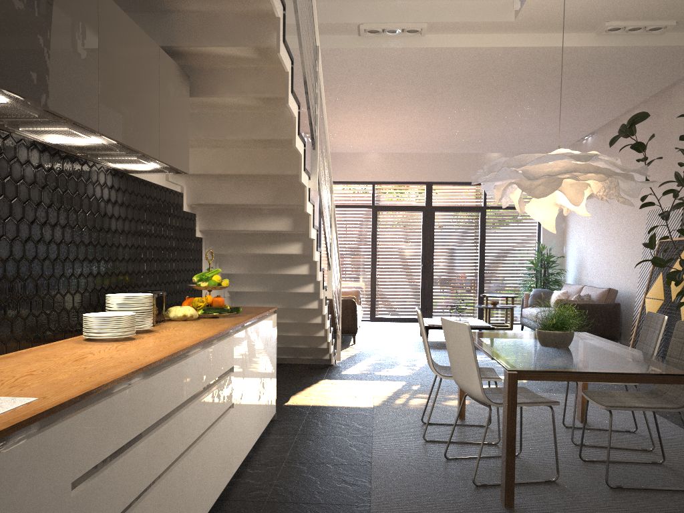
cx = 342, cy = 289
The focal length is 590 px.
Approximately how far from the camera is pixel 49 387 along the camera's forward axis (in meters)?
1.65

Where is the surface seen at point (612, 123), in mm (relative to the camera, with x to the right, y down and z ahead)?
(4373, -2673, 9573)

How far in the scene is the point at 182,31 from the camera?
2.98 m

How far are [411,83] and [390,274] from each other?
18.5 ft

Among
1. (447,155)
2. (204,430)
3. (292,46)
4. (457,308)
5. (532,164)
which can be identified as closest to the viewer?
(204,430)

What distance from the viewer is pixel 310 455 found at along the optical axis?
12.5 ft

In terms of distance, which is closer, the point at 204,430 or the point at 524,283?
the point at 204,430

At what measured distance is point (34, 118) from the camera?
1971 millimetres

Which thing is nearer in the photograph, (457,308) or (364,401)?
(364,401)

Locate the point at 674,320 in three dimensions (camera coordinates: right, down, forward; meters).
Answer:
(4.19, 0.39, 7.46)

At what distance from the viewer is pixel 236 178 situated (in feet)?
13.4

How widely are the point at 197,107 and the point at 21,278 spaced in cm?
166

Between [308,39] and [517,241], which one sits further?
[517,241]

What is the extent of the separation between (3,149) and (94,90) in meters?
0.40

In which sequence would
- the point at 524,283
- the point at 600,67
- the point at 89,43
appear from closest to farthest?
the point at 89,43
the point at 600,67
the point at 524,283

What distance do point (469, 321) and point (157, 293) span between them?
700cm

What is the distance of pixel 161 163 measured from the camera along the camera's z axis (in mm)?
2881

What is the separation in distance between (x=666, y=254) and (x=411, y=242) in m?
5.54

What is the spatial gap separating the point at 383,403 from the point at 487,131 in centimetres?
617

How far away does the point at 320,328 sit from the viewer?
6271 mm

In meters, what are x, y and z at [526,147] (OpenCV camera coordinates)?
(3.46, -2.64, 11.07)

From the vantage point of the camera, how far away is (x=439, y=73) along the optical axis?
680 centimetres

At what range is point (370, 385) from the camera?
5973 millimetres
